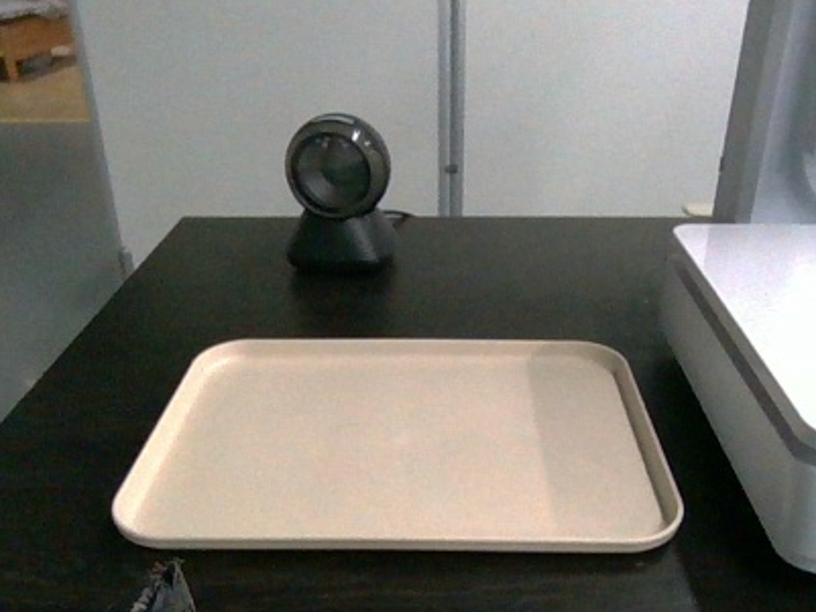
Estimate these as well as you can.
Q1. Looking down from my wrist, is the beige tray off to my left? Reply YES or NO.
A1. YES

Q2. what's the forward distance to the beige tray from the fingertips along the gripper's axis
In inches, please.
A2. 13.5

